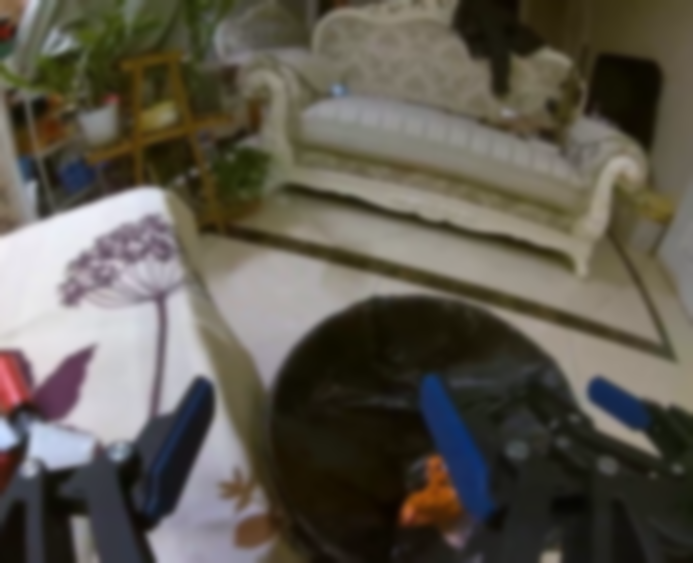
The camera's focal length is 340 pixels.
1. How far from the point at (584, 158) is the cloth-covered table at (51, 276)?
170.6cm.
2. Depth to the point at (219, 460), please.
12.9cm.
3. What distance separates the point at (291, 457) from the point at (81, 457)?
14.6cm.
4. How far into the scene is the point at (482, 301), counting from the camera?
118.7cm.
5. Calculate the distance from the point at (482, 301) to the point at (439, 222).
52.2cm.
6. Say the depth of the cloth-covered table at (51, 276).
20.6cm.
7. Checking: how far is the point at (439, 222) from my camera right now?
156.8cm.
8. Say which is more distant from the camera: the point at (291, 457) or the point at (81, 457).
The point at (291, 457).
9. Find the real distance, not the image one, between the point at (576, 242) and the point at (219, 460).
163.3cm.
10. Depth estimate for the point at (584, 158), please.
116.9cm.
